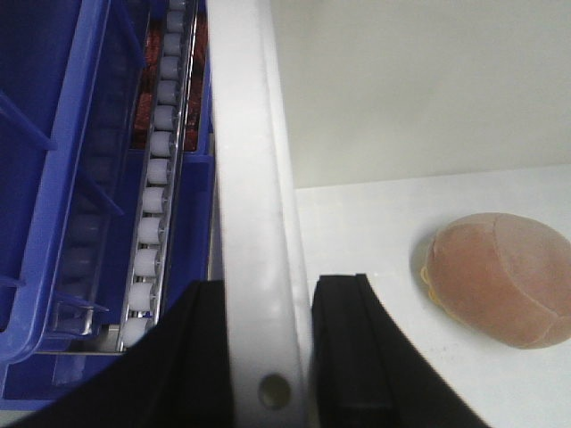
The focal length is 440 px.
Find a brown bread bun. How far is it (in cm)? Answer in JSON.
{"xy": [496, 271], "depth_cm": 26.1}
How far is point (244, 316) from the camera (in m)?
0.082
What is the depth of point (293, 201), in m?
0.090
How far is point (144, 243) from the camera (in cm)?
44.5
